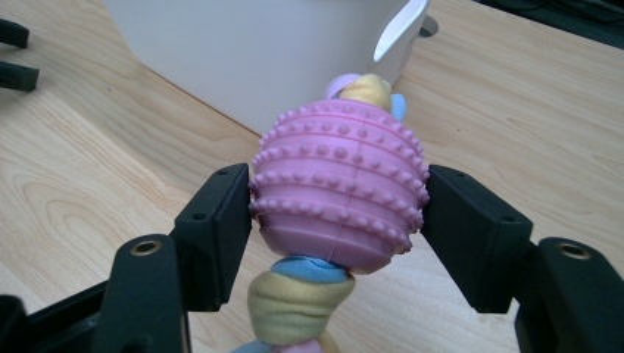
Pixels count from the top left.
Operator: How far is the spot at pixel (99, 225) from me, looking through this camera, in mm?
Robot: Roughly 237mm
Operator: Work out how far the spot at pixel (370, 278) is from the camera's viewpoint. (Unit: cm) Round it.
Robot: Roughly 22cm
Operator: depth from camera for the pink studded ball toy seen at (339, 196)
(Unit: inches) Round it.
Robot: Roughly 3in
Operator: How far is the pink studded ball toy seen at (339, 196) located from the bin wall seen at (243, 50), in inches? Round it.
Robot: Roughly 6in
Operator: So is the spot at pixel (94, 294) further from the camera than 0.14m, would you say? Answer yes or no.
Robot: No
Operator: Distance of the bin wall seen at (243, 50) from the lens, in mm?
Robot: Roughly 190mm
